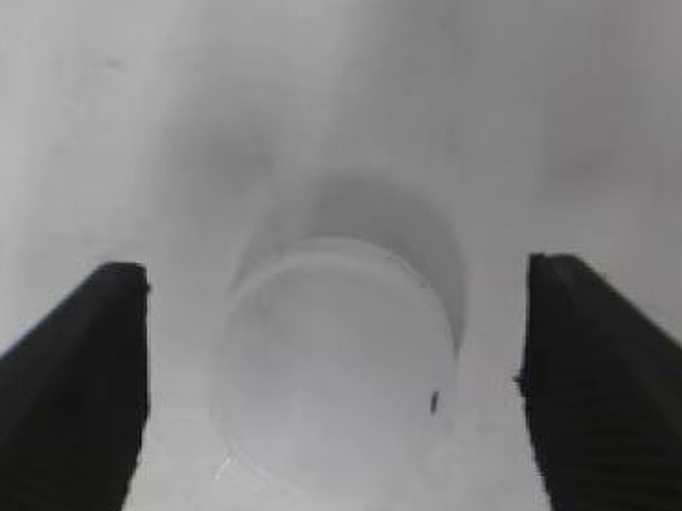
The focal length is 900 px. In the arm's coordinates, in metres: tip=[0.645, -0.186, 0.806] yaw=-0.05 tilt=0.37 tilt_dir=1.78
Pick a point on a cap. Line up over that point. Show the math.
Cap: at (339, 355)
Going straight down, the gripper lands at: (346, 295)
Offset right in the image ≈ -0.002 m
Offset up in the image ≈ -0.009 m
Image right, in the arm's axes = (cos(yaw), sin(yaw)) = (cos(-0.05), sin(-0.05)) = (0.999, -0.050)
Image up, in the arm's axes = (-sin(yaw), cos(yaw)) = (0.050, 0.999)
Move = offset right × image right + offset up × image up = -0.002 × (0.999, -0.050) + (-0.009) × (0.050, 0.999) = (-0.002, -0.009) m
Goal = tip + move = (0.645, -0.186) + (-0.002, -0.009) = (0.643, -0.195) m
Distance to move = √((-0.002)² + (-0.009)²) = 0.009 m
Already lined up (within 0.02 m)? 0.009 < 0.02, so yes
